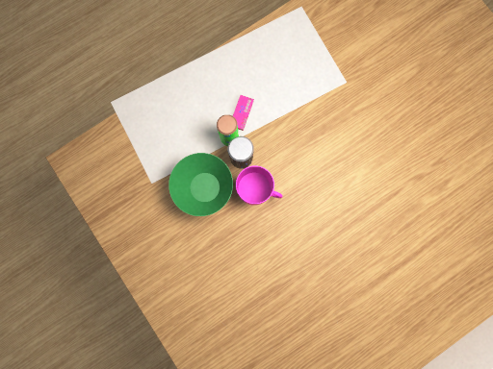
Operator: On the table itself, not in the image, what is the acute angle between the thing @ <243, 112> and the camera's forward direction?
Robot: 20°
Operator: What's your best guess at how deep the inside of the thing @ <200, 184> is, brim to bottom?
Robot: 8 cm
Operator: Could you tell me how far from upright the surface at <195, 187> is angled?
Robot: 88°
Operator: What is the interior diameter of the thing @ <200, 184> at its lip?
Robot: 17 cm
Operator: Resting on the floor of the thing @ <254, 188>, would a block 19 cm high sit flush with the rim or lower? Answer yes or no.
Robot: no
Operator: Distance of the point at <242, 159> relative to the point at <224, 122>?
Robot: 10 cm
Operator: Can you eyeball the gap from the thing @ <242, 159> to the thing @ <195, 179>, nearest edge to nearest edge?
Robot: 2 cm
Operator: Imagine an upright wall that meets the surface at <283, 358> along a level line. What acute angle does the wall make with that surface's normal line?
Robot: 0°
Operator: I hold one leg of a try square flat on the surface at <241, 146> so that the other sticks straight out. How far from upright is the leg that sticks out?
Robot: 0°
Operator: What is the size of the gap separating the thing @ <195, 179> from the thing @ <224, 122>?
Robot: 5 cm
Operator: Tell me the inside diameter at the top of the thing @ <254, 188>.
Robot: 9 cm
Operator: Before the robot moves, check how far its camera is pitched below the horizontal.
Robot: 84°
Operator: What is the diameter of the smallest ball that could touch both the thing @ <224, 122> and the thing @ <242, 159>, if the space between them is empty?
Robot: 1 cm
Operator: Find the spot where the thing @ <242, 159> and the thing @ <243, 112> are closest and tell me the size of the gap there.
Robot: 5 cm
